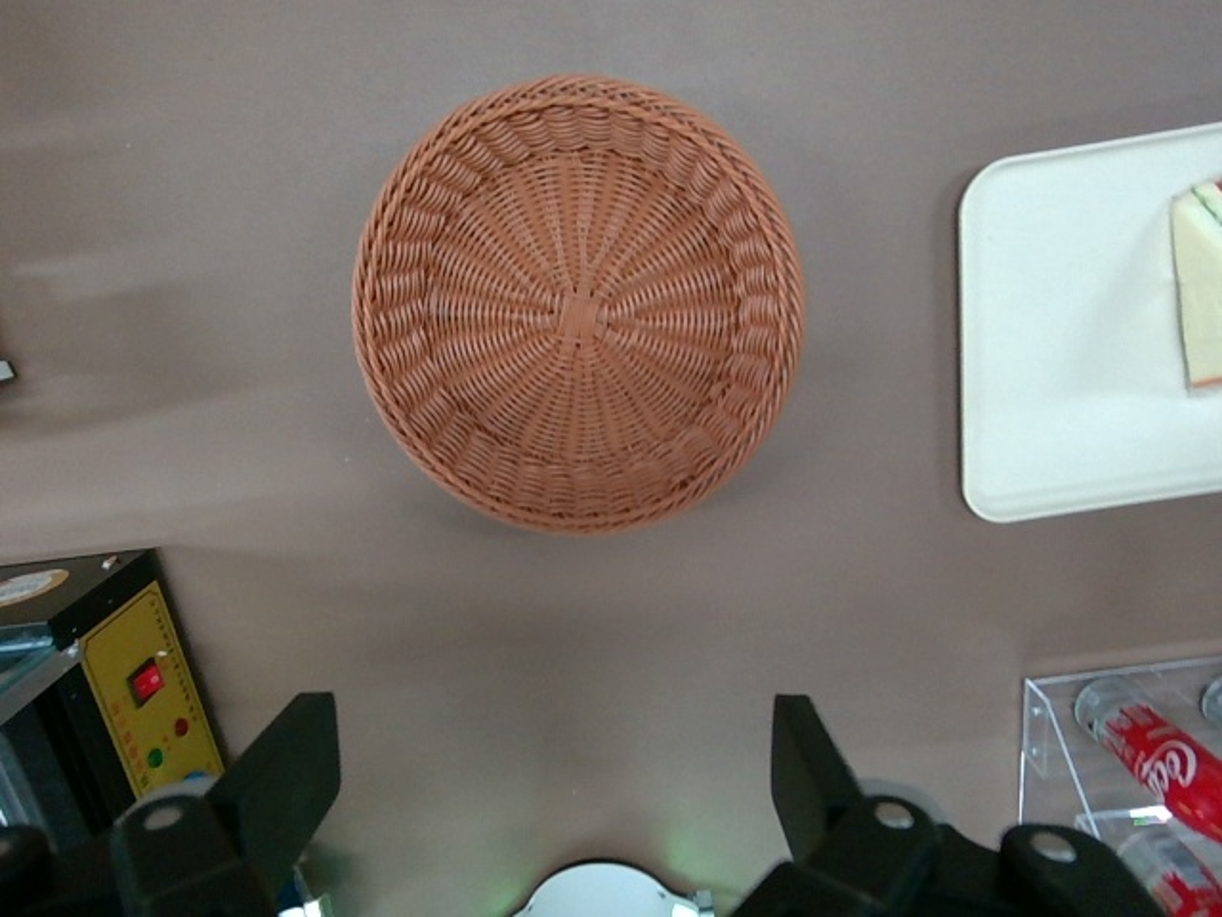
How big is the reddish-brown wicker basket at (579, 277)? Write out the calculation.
Real span ≈ 29.0 cm
Edge pixels: (578, 77), (578, 532)
Span in the image = 532 - 77 = 455 px
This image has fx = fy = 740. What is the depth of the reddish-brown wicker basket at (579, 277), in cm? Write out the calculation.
Distance from the camera = focal length × real span / span in the image = 740 × 29.0 / 455 = 47.2 cm
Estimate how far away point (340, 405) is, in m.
0.55
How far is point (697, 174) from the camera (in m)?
0.47
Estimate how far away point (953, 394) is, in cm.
55.1
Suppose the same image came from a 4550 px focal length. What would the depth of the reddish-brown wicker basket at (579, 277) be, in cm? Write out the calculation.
Distance from the camera = focal length × real span / span in the image = 4550 × 29.0 / 455 = 290.0 cm
